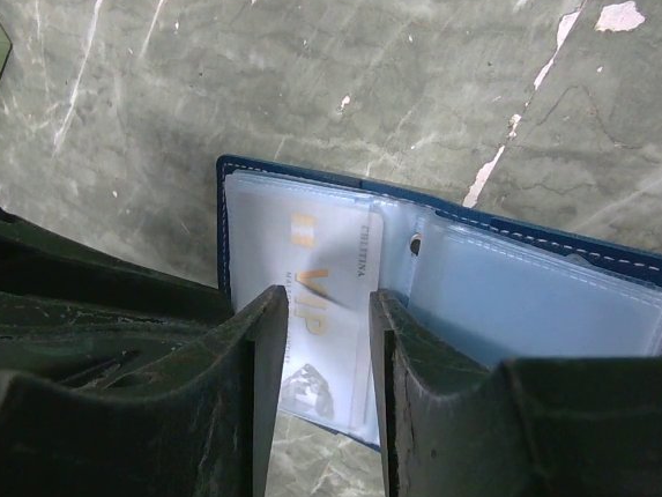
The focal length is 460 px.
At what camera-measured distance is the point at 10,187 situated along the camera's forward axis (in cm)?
27.5

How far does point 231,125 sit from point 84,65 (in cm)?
8.9

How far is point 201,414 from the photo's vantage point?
70 mm

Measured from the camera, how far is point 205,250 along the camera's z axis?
19.6 cm

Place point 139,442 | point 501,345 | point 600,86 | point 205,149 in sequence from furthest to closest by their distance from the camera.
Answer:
point 205,149 → point 501,345 → point 600,86 → point 139,442

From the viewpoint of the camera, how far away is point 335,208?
0.145 m

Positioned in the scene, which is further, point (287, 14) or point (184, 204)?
point (184, 204)

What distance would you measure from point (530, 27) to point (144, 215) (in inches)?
6.87

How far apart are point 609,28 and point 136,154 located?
0.180 metres

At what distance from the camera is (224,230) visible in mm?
175

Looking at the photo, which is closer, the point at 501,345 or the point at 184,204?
the point at 501,345

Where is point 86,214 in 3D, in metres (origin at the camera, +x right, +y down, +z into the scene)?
(-0.127, -0.018, 0.239)

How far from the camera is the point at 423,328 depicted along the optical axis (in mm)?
103

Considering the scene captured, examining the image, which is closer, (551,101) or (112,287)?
(551,101)

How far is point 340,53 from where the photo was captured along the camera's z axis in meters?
0.135

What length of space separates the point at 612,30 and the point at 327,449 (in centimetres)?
17.7

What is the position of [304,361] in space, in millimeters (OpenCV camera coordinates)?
(-10, 42, 170)

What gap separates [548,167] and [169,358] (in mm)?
100

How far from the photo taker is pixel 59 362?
128 millimetres

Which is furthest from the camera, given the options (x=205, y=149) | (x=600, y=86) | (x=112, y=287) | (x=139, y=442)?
(x=205, y=149)

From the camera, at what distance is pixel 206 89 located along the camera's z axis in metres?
0.168

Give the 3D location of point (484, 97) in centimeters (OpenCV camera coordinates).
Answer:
(4.0, -4.0, 11.7)

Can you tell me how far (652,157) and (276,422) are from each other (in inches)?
6.88
